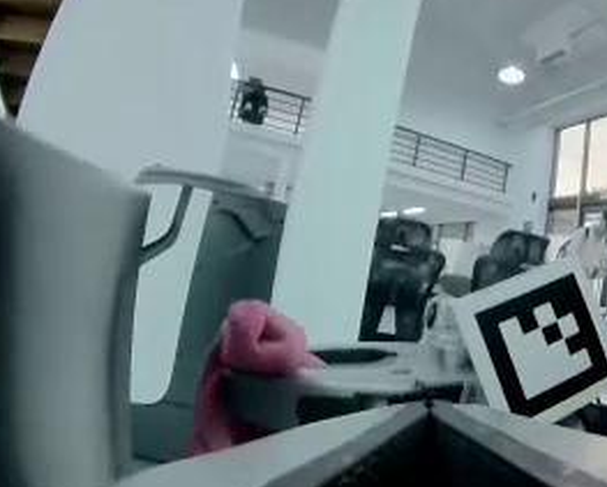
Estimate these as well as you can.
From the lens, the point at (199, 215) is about 128.0 cm away.
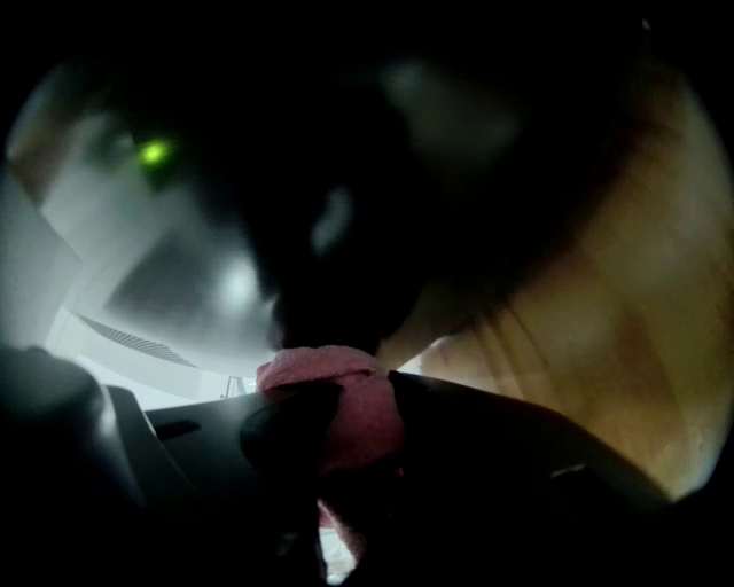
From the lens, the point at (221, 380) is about 440.1 cm away.
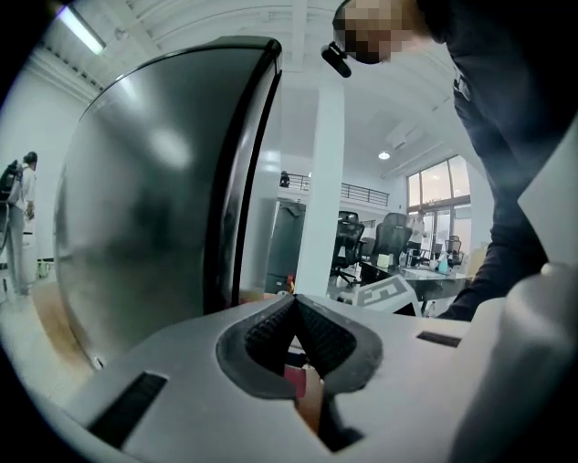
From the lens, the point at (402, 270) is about 87.0 cm away.
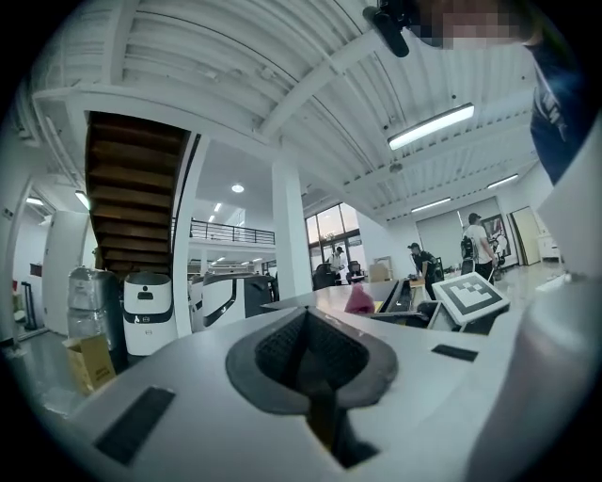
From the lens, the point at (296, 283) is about 120.6 cm away.
